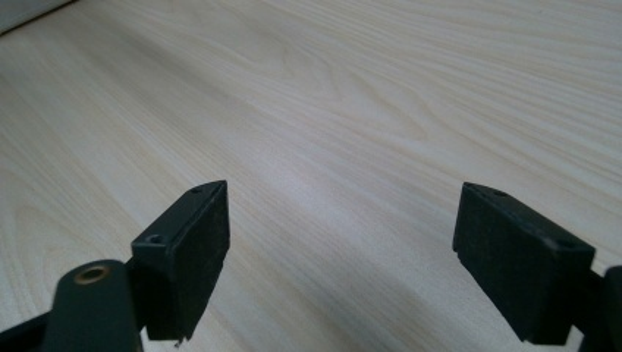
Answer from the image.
Of pixel (452,206) and pixel (235,60), which one is farther from the camera? Pixel (235,60).
What's the depth of pixel (380,112) in this frame, in centimetres? Round it. Write numbers in words. Nineteen centimetres.
For pixel (229,47) and pixel (402,178), whose distance to the camera is larger? Pixel (229,47).
What's the camera's distance to pixel (390,137), in centimetres? Round it. Write numbers in words. Eighteen centimetres.
What's the distance from my viewpoint to pixel (75,235), in centimetres? Round it. Write numbers in words. Sixteen centimetres.
Please determine how far apart pixel (390,137) and pixel (229,47) are. Use centimetres. Round it. Write numbers in words. Fourteen centimetres.
If you stretched a string from pixel (452,206) straight to pixel (235,60), how long would it be, in centimetres? Round it. Write numbers in words. Seventeen centimetres.
